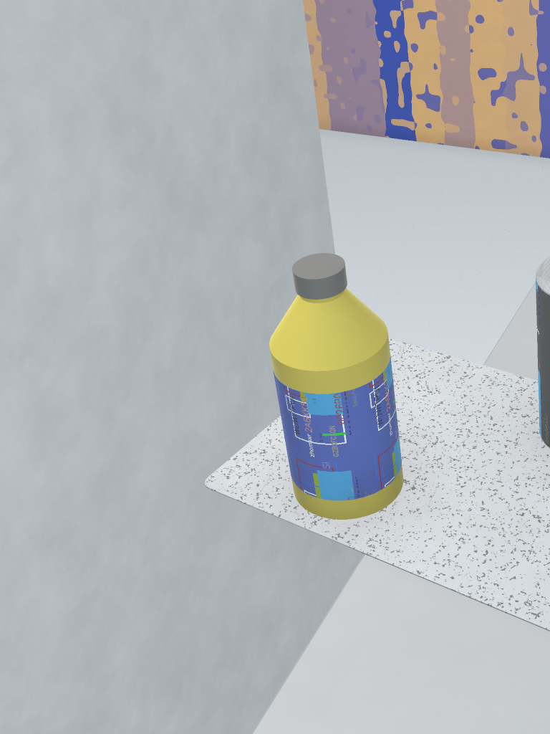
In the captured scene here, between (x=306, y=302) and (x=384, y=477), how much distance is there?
0.405 ft

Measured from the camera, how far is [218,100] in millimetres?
1074

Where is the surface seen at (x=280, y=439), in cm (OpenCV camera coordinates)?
(0.4, 4.8, 81.3)

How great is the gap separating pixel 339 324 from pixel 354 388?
0.124 ft

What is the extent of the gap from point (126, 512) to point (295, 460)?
0.350 metres

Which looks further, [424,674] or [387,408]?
[387,408]

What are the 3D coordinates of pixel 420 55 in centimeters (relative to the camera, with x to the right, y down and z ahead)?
(39.5, -84.7, 328.9)

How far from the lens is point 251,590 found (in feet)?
4.197

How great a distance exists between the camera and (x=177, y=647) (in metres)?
1.157

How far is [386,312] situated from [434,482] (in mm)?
1951

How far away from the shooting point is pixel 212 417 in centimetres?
115.0

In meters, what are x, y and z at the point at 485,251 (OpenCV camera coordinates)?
(0.497, -0.273, 2.857)

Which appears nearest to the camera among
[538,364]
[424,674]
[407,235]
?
[424,674]

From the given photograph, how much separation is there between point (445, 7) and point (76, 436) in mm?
2495

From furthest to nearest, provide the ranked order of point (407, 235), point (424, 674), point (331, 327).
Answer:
1. point (407, 235)
2. point (331, 327)
3. point (424, 674)

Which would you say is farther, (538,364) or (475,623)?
(538,364)

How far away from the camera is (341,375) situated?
67.8 centimetres

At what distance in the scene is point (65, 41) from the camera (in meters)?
0.878

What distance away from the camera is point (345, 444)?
0.704 metres

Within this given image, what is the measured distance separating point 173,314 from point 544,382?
417 mm

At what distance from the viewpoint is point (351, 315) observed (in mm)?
681

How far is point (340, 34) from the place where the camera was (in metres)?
3.400

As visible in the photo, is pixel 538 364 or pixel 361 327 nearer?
pixel 361 327
